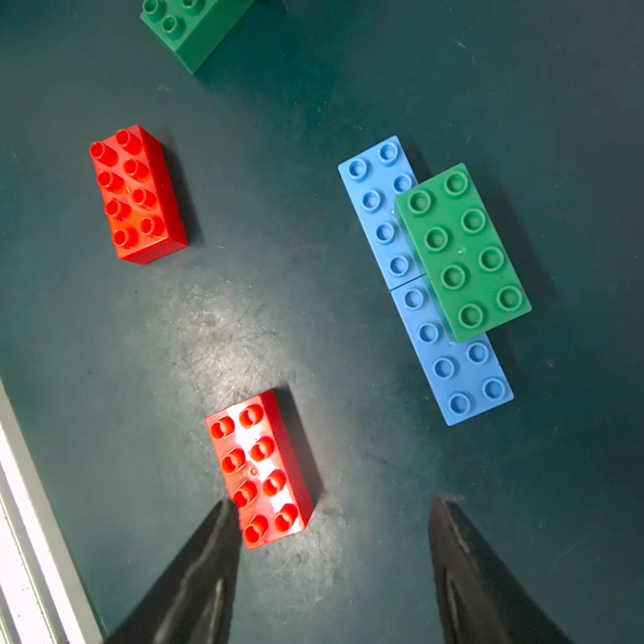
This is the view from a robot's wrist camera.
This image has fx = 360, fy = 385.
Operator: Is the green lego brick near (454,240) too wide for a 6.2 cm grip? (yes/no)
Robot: no
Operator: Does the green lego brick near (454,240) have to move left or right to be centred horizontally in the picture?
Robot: left
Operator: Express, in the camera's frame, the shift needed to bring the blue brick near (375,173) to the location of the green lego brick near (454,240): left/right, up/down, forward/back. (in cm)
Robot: right 3.0 cm, down 3.6 cm, back 2.4 cm
